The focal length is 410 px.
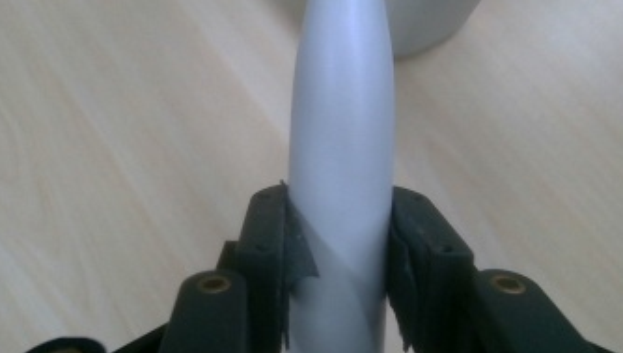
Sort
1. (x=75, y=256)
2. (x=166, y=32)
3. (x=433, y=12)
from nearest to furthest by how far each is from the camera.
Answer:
(x=75, y=256) < (x=433, y=12) < (x=166, y=32)

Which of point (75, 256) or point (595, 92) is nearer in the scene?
point (75, 256)

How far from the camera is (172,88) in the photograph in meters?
0.23

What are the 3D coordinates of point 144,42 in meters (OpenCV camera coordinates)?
(-0.096, -0.077, 0.232)

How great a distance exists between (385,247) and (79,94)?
8.01 inches

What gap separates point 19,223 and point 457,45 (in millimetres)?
263

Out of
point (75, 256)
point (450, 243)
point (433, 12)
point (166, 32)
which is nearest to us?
point (450, 243)

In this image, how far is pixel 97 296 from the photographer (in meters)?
0.19

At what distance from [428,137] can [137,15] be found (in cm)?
18.3

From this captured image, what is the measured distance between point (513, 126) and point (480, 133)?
22 mm

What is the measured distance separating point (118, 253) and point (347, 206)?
6.15 inches

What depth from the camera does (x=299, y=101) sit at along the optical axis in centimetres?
9.2

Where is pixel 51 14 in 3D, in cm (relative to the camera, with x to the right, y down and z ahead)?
(-15.1, -9.4, 23.2)

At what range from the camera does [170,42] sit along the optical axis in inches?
9.21

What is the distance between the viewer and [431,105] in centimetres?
23.9

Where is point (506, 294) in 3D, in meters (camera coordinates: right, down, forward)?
(0.031, 0.019, 0.065)

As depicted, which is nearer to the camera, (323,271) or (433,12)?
(323,271)

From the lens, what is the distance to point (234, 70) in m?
0.23

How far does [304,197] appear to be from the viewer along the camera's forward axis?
8.8 centimetres

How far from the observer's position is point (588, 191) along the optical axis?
0.23 meters

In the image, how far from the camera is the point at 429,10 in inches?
8.28

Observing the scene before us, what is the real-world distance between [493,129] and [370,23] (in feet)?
0.57
